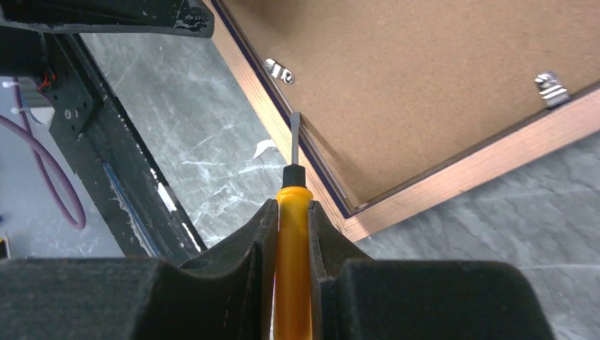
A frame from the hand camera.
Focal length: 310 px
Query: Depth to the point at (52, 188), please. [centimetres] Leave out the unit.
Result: 40.0
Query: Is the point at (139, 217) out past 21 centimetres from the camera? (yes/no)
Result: Yes
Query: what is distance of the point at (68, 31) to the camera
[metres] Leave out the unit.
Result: 0.127
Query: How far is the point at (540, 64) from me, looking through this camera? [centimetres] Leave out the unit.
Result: 13.3
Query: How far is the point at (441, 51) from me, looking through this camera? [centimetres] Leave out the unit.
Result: 15.0
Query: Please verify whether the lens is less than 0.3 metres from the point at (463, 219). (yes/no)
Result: Yes
